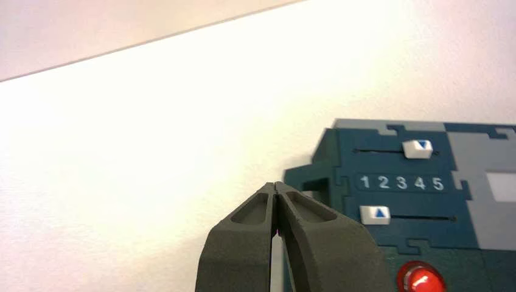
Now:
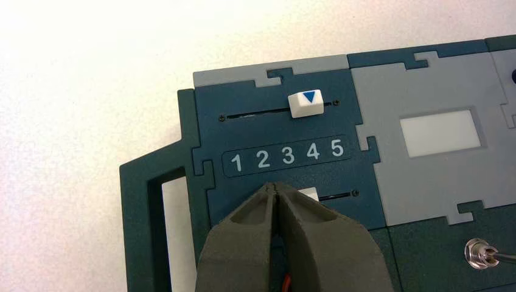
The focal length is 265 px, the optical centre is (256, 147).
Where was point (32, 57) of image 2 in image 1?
[196, 95]
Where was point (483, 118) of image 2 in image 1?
out of view
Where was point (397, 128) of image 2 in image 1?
[484, 178]
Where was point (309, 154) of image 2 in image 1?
[417, 184]
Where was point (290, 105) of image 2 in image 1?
[405, 149]
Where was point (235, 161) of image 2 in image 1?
[363, 180]
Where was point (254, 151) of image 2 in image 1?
[377, 176]
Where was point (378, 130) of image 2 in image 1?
[469, 177]
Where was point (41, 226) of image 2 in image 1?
[183, 214]
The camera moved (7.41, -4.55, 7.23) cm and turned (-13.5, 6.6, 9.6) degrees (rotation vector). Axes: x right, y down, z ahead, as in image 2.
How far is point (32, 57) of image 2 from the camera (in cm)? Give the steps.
Match in image 1: (196, 95)
Lens distortion: small
Corrected for the turn = (196, 95) rotated by (13.5, -6.6, -9.6) degrees = (142, 38)
Shift in x = 142 − 32 = 110 px
Pixels from centre = 142 − 256 = -114 px
Depth = (focal length × move right − pixels from centre × move ahead) ÷ shift = (265 × 7.41 − (-114) × 7.23) ÷ 110 = (1963.65 − (-824.22)) ÷ 110 = 2787.87 ÷ 110 = 25.3 cm
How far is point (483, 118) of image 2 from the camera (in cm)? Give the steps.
Match in image 1: out of view, so can't triangulate
Depth by eye ≈ 16.7 cm
